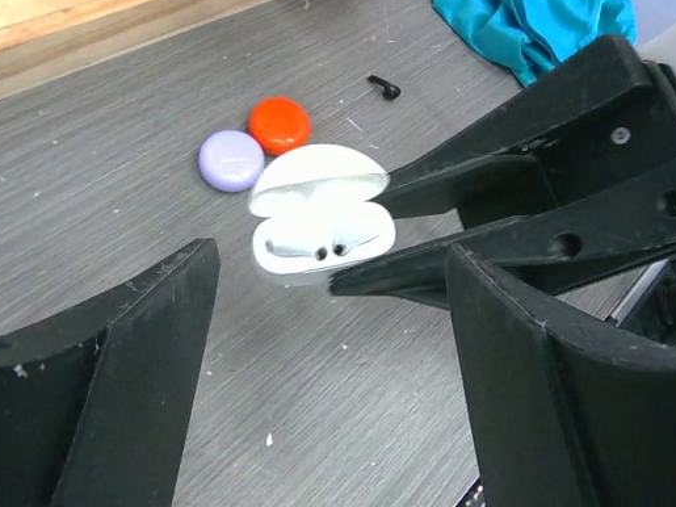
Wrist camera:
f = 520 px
The lateral correction needed for the black earbud @ 391,92 is to the right.
The distance from the camera to the black earbud @ 391,92 is 46.5 cm.
The forward distance from the fingertips along the gripper's pointing direction to the white charging case @ 313,195 is 2.4 cm.
